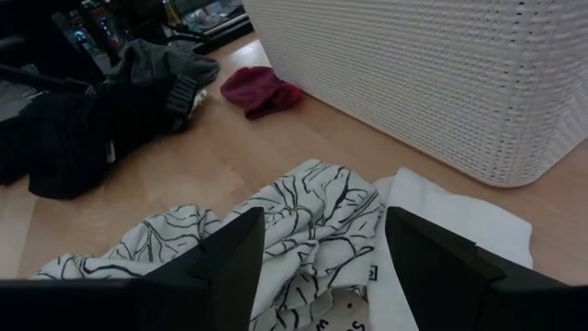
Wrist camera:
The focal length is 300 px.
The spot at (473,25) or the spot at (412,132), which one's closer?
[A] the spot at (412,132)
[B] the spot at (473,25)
B
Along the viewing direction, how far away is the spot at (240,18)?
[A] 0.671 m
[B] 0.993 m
A
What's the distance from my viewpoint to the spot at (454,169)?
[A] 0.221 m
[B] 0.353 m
A
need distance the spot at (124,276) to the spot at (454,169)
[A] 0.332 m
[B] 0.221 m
B
